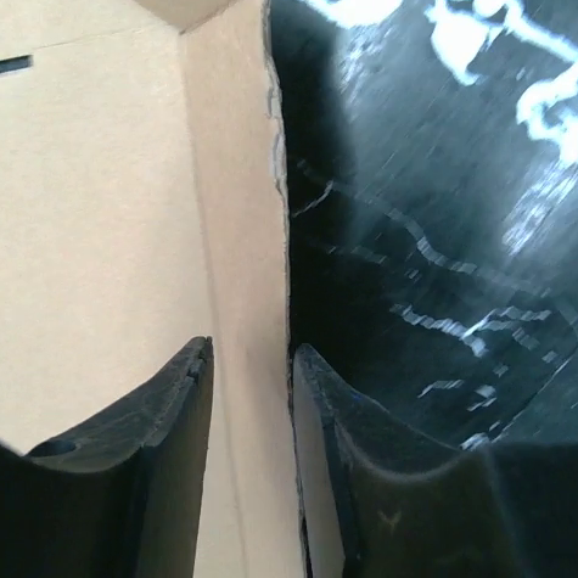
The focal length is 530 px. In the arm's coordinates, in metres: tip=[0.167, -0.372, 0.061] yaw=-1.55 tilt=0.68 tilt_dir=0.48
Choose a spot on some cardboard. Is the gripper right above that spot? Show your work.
Cardboard: at (18, 222)
Where the gripper would land: (280, 320)
Error right in the picture: about -0.111 m
Error up in the picture: about 0.026 m
Picture right, in the arm's axes = (cos(yaw), sin(yaw)) = (cos(-1.55), sin(-1.55)) = (0.021, -1.000)
Picture up, in the arm's axes = (-sin(yaw), cos(yaw)) = (1.000, 0.021)
Move = error right * picture right + error up * picture up = -0.111 * (0.021, -1.000) + 0.026 * (1.000, 0.021) = (0.024, 0.112) m
Goal = tip + move = (0.167, -0.372) + (0.024, 0.112) = (0.191, -0.260) m
Length of the move = sqrt(0.024^2 + 0.112^2) = 0.115 m
Lined up (within 0.02 m)? 0.115 >= 0.02, so no
